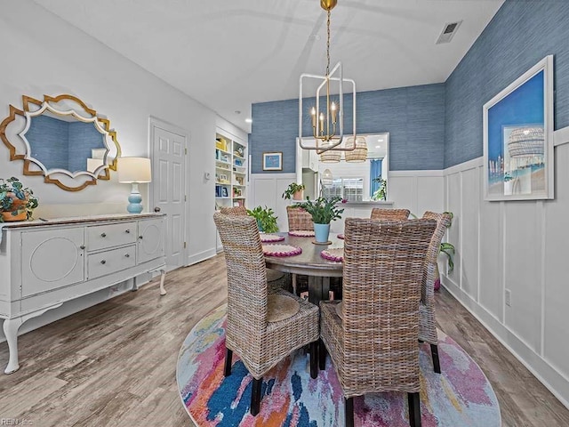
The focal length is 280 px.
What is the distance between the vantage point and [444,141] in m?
3.84

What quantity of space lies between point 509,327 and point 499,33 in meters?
2.35

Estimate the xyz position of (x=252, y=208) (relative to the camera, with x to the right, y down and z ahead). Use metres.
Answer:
(-0.54, -0.08, 4.74)

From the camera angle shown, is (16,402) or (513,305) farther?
(513,305)

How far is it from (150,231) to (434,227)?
8.86ft

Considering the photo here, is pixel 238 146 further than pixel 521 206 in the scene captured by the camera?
Yes

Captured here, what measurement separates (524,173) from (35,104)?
375 cm

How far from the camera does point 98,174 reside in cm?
288

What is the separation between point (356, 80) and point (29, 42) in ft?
11.2

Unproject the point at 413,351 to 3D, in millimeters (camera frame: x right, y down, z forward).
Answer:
(592, 633, 1300)

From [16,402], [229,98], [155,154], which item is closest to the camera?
[16,402]

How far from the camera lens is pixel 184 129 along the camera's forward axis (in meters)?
4.31

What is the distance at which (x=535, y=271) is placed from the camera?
71.9 inches

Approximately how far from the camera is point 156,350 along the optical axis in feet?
6.58

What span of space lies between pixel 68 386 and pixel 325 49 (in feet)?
11.4

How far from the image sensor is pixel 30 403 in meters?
1.48

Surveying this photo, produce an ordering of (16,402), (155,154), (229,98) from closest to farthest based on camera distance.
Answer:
1. (16,402)
2. (155,154)
3. (229,98)

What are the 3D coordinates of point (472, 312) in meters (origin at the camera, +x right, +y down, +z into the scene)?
(1.82, 0.96, 2.75)

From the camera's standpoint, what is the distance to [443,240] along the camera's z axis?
12.0ft

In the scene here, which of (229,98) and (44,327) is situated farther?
(229,98)

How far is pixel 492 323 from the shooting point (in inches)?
92.3

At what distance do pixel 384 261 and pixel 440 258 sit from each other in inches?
116

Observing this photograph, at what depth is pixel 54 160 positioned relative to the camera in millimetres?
2480
